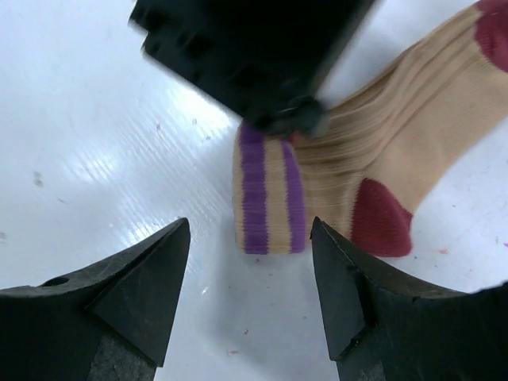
The distance separating the sock at (394, 138) from the fingertips is 11.2 centimetres.
